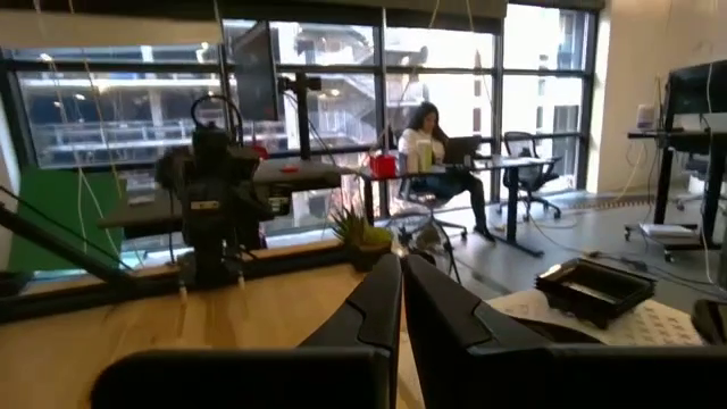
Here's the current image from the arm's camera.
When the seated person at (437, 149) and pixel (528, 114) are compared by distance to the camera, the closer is the seated person at (437, 149).
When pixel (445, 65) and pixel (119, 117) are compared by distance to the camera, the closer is pixel (119, 117).
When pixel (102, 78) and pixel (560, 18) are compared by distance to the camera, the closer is pixel (102, 78).
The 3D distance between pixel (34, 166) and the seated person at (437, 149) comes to 11.1 feet.
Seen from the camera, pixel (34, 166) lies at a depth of 10.1 feet.
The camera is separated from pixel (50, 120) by 10.3 feet.
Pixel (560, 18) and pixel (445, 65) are 5.3 feet apart.
